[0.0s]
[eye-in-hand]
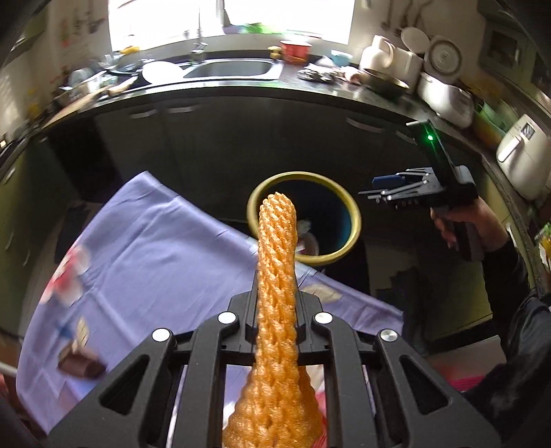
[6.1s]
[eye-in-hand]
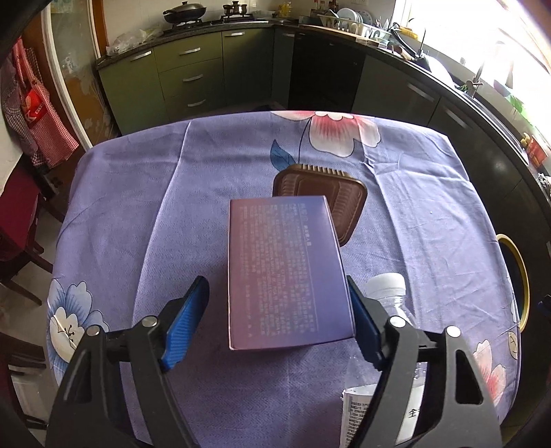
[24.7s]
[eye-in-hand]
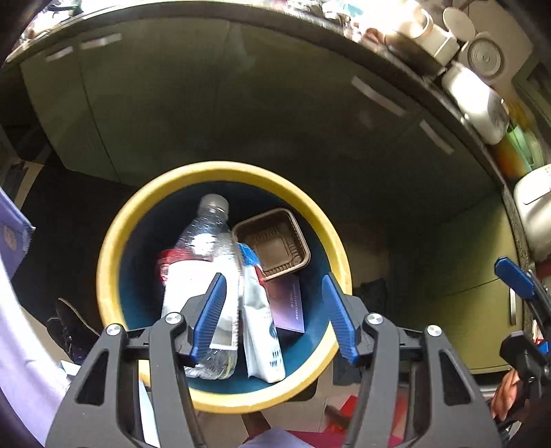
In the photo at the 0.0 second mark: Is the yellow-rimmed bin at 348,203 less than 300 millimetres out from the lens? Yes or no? No.
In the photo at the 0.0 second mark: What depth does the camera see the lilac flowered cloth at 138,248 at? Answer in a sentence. From the lens, the lilac flowered cloth at 138,248 is about 298 millimetres away.
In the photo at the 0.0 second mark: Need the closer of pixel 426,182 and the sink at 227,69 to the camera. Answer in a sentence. Between pixel 426,182 and the sink at 227,69, the one closer to the camera is pixel 426,182.
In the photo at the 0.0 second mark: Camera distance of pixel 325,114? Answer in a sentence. The distance from the camera to pixel 325,114 is 584 millimetres.
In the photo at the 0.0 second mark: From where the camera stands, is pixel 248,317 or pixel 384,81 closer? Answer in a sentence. Of pixel 384,81 and pixel 248,317, the one nearer the lens is pixel 248,317.
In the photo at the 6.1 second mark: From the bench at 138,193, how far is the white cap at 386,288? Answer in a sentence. Going straight from the bench at 138,193 to the white cap at 386,288 covers 258 millimetres.
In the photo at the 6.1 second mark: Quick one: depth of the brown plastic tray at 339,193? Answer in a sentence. The brown plastic tray at 339,193 has a depth from the camera of 147 millimetres.
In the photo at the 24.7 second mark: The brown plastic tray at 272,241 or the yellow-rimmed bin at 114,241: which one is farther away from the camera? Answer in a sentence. Looking at the brown plastic tray at 272,241 and the yellow-rimmed bin at 114,241, the one further back is the brown plastic tray.
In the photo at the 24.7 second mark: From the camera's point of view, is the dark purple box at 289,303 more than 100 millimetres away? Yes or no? Yes.
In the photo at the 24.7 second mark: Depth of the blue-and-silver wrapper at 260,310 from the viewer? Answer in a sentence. The camera sees the blue-and-silver wrapper at 260,310 at a depth of 171 millimetres.
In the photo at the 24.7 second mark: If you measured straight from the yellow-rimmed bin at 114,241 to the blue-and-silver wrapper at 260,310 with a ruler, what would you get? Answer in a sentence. The distance of the yellow-rimmed bin at 114,241 from the blue-and-silver wrapper at 260,310 is about 139 millimetres.
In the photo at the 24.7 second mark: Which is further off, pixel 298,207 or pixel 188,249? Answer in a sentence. Between pixel 298,207 and pixel 188,249, the one lying at greater depth is pixel 298,207.
